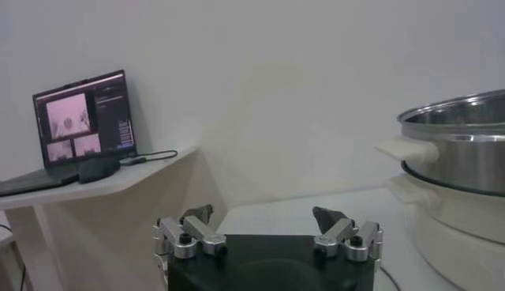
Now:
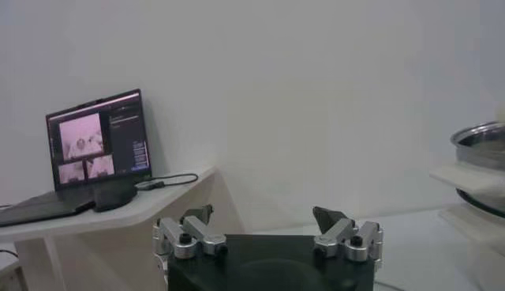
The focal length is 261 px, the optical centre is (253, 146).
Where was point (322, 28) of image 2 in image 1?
[297, 12]
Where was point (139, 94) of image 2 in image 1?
[123, 75]
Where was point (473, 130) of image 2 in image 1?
[419, 110]
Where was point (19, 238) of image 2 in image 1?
[9, 206]
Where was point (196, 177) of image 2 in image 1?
[175, 153]
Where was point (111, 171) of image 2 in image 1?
[98, 150]
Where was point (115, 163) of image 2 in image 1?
[101, 141]
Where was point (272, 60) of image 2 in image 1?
[250, 43]
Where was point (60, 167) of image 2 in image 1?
[48, 145]
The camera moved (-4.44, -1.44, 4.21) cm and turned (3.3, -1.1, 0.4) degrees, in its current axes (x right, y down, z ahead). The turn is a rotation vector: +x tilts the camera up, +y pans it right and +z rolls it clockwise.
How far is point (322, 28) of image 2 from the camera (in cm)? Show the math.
Match in image 1: (297, 12)
Lens distortion: small
Without the rotation = (297, 12) rotated by (-3.3, 1.1, -0.4) degrees = (300, 30)
Parallax in x = 300 − 322 = -22 px
Pixels from centre = 300 − 253 = 47 px
Depth = (focal length × move right − pixels from centre × move ahead) ÷ parallax = (261 × (-4.44) − 47 × 4.21) ÷ (-22) = (-1158.84 − 197.87) ÷ (-22) = -1356.71 ÷ (-22) = 61.7 cm
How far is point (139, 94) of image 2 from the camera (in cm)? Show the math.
Match in image 1: (123, 75)
Lens distortion: small
Without the rotation = (123, 75) rotated by (-3.3, 1.1, -0.4) degrees = (130, 92)
Parallax in x = 130 − 139 = -9 px, too small to triangulate
Estimated depth ≈ 73.7 cm
